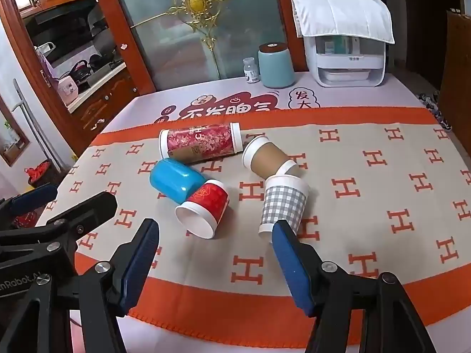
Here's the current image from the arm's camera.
From the camera's spot, on which side of the small red paper cup at column 200, row 214 should I tell someone to look for the teal canister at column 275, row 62, right or left?

Right

If the gripper drifted off the small red paper cup at column 200, row 214 and ended up over the teal canister, which way did it drift, right or left?

Right

If the photo were a map with north at the top, would the teal canister be north of the tall red patterned cup at column 208, row 141?

Yes

Using top-left origin pixel coordinates, which of the tall red patterned cup at column 208, row 141 or the small red paper cup at column 200, row 214 has the minimum vertical coordinate?

The tall red patterned cup

